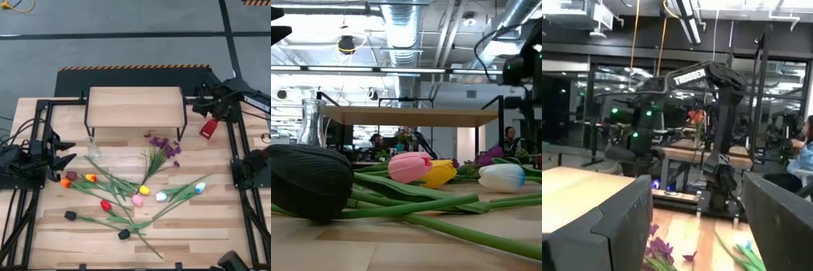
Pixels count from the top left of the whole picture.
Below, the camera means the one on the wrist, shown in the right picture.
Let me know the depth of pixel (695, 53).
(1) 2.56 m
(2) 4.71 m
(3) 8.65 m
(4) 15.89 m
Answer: 2
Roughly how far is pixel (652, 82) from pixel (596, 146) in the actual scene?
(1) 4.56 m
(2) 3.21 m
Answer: 1
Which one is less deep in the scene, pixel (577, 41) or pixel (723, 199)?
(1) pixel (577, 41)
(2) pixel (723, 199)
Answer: 2
